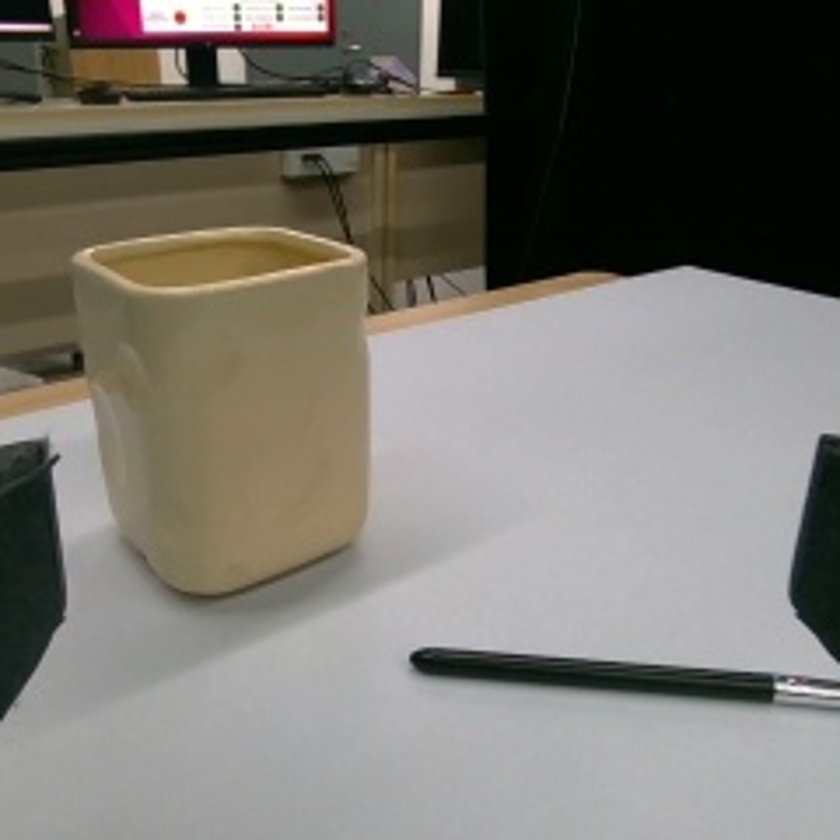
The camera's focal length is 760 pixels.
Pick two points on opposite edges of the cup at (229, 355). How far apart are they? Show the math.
Actual size ≈ 13.3 cm
Edge pixels: (214, 233), (258, 584)
Apparent size = √((258 - 214)² + (584 - 233)²) = 354 px
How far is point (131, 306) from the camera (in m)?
0.216
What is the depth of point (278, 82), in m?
2.024
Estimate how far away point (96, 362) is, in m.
0.256
